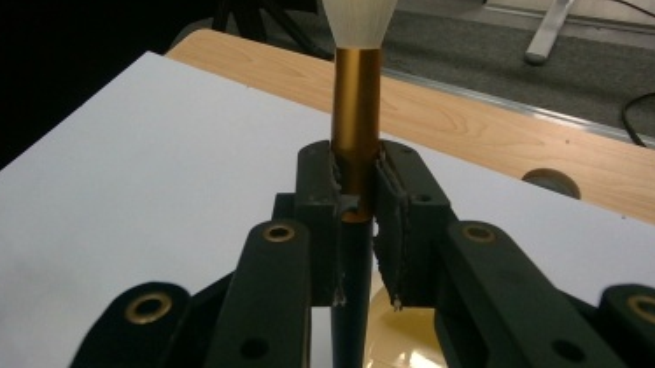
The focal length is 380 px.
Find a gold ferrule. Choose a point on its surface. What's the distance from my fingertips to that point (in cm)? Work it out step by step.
Where the fingertips would meet: pixel (350, 179), depth ≈ 11.2 cm
Gold ferrule: pixel (354, 120), depth ≈ 9.0 cm
Ahead = object depth - fingertip depth = 9.0 - 11.2 = -2.2 cm
Right of the fingertips ≈ -0.1 cm
Down from the fingertips ≈ -1.5 cm
Distance = sqrt(ahead^2 + right^2 + down^2) = sqrt((-2.2)^2 + (-0.1)^2 + (-1.5)^2) = 2.7 cm
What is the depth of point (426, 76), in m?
1.34
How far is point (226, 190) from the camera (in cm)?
38.3
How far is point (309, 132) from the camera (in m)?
0.41
